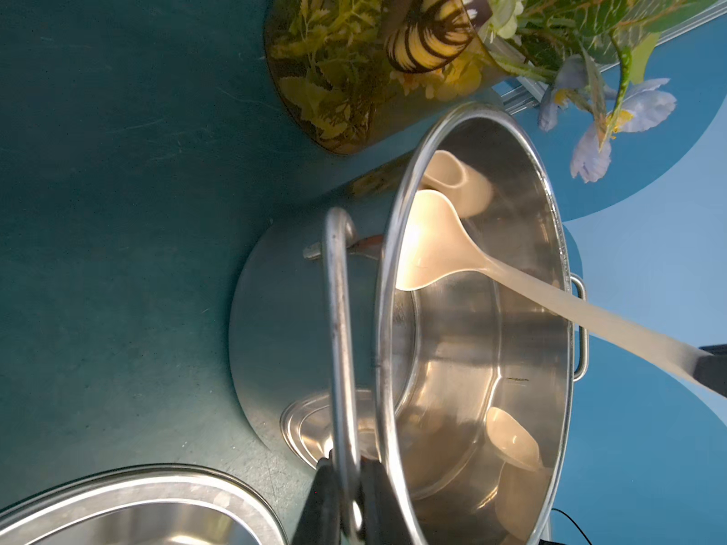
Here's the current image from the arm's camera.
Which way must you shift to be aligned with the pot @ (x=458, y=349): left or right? right
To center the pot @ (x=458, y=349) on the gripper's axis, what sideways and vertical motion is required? 113 millimetres to the right and 127 millimetres down
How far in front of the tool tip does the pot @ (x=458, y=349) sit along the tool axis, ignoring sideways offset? ~207 millimetres
